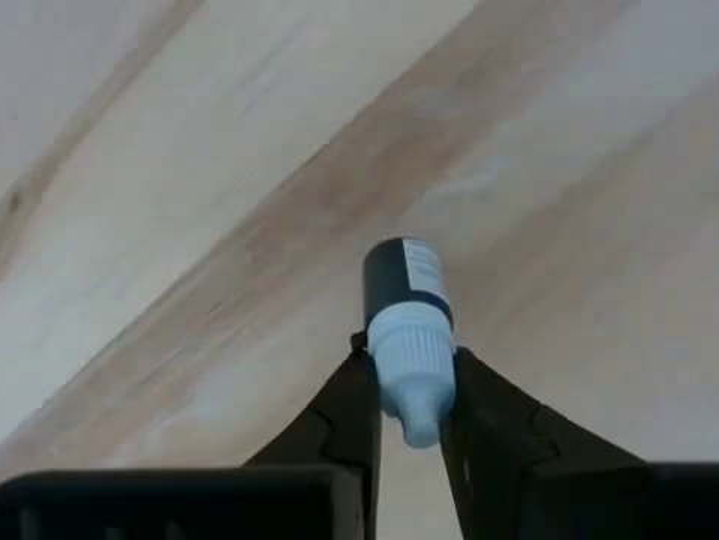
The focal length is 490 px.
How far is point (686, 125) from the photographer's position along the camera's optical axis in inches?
4.21

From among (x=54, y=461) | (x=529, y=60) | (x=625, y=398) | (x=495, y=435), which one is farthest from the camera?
(x=54, y=461)

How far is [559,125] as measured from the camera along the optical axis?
0.360 feet

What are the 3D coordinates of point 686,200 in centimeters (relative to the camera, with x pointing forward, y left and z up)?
(11.2, -7.6, 1.6)

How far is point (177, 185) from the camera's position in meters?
0.12

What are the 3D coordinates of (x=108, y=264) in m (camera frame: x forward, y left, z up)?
(0.131, 0.068, 0.001)

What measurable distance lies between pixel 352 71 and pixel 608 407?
10.9cm

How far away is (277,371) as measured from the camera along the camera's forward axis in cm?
13.6

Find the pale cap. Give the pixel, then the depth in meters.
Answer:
(412, 348), 0.084 meters

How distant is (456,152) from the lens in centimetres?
11.4

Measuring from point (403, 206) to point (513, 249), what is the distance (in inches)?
1.14

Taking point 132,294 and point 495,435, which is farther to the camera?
point 132,294

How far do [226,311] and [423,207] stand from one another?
2.34 inches

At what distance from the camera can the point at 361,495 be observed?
59 mm

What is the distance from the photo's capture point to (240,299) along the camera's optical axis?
13.1 centimetres

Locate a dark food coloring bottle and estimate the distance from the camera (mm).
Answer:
(406, 278), 96 mm

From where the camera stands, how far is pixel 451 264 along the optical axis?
0.12 m

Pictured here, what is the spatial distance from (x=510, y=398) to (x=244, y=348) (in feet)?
0.27

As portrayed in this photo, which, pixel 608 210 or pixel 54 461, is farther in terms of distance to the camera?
pixel 54 461
